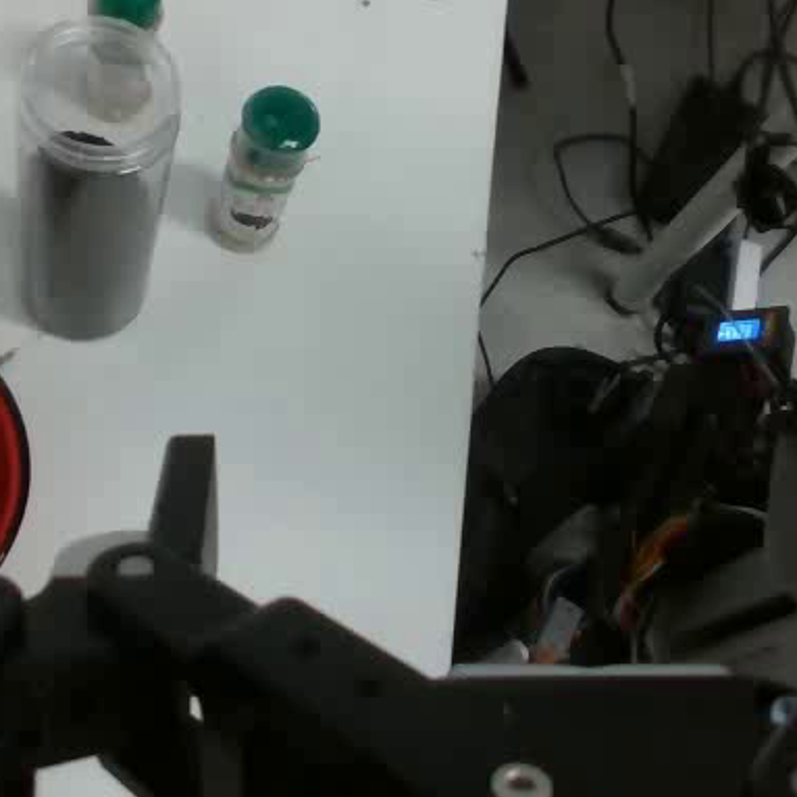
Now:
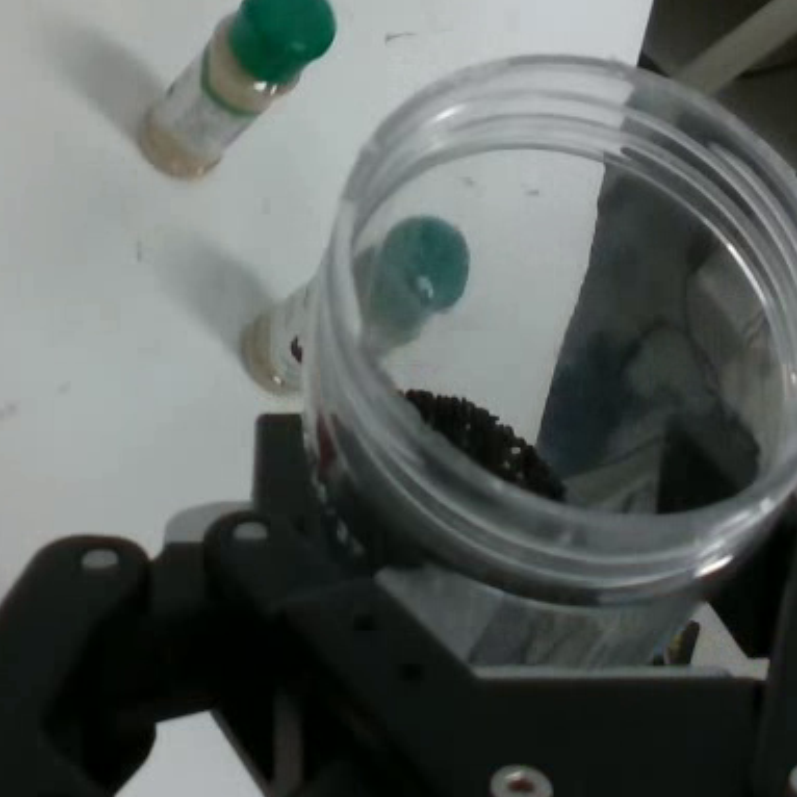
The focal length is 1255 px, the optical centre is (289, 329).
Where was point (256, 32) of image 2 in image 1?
[103, 0]
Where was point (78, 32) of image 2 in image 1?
[15, 38]
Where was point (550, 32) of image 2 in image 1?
out of view
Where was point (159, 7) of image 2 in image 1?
out of view
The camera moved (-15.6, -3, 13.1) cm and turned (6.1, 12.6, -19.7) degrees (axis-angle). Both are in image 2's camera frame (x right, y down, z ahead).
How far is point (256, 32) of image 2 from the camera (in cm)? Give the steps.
Same point in image 1: (103, 0)
Lens distortion: small
With the camera's turn undone = (103, 0) rotated by (-6.1, -12.6, 19.7) degrees = (-74, 33)
Shift in x = -74 − 256 = -330 px
Pixels from centre = -74 − 289 = -363 px
Depth = (focal length × move right − pixels from centre × move ahead) ÷ shift = (1255 × (-15.6) − (-363) × 13.1) ÷ (-330) = (-19578 − (-4755.3)) ÷ (-330) = -14822.7 ÷ (-330) = 44.9 cm
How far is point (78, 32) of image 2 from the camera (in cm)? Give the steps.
Same point in image 1: (15, 38)
Lens distortion: small
With the camera's turn undone = (15, 38) rotated by (-6.1, -12.6, 19.7) degrees = (-178, 33)
Shift in x = -178 − 78 = -256 px
Pixels from centre = -178 − 289 = -467 px
Depth = (focal length × move right − pixels from centre × move ahead) ÷ shift = (1255 × (-15.6) − (-467) × 13.1) ÷ (-256) = (-19578 − (-6117.7)) ÷ (-256) = -13460.3 ÷ (-256) = 52.6 cm
